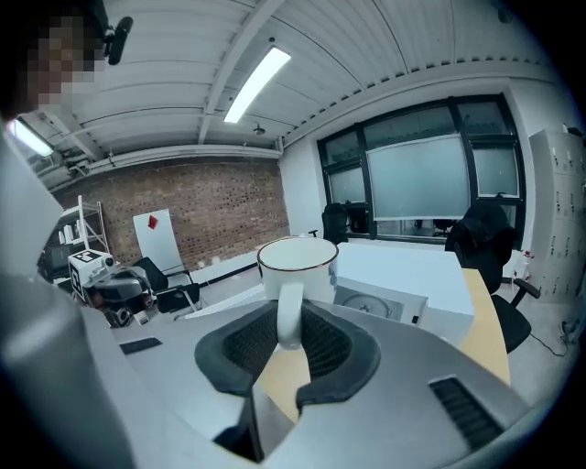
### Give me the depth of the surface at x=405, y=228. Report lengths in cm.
approx. 208 cm

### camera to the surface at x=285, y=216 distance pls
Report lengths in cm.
approx. 374 cm

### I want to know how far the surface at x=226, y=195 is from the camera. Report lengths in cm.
approx. 272 cm

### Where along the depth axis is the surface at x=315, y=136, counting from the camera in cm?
approx. 263 cm

